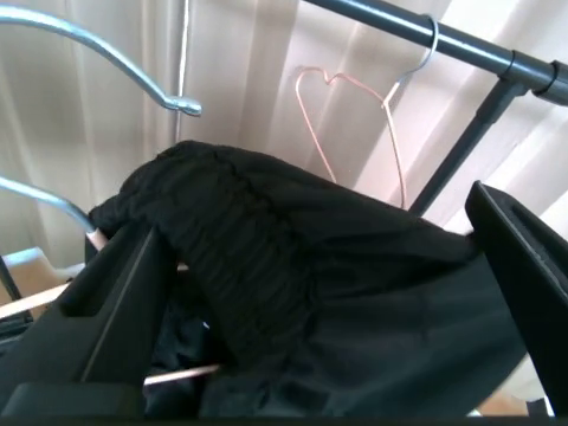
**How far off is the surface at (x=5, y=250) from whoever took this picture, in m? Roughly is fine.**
Approx. 1.27 metres.

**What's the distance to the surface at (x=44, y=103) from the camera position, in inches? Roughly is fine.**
Approx. 30 inches.

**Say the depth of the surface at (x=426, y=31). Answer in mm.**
Approx. 322 millimetres.

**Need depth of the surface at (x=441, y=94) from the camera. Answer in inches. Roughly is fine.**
Approx. 24 inches.

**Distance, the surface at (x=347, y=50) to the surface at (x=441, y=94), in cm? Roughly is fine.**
Approx. 17 centimetres.

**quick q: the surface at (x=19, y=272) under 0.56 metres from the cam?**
Nope.

